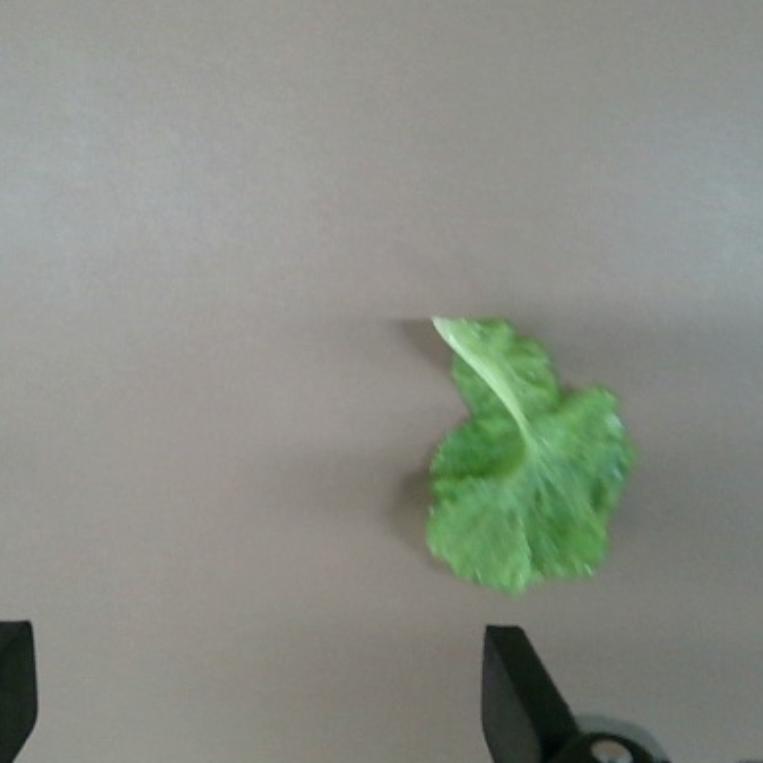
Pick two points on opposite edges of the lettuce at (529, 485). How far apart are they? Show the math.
Real size ≈ 13.8 cm
Edges: (527, 585), (534, 342)
Size in pixels = √((534 - 527)² + (585 - 342)²) = 243 px
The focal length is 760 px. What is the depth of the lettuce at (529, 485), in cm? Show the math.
Depth = focal length · real size / size in pixels = 760 · 13.8 / 243 = 43.2 cm
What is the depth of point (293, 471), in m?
0.446
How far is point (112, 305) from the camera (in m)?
0.432
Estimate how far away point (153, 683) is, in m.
0.468
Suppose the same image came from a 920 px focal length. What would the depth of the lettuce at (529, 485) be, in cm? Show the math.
Depth = focal length · real size / size in pixels = 920 · 13.8 / 243 = 52.2 cm
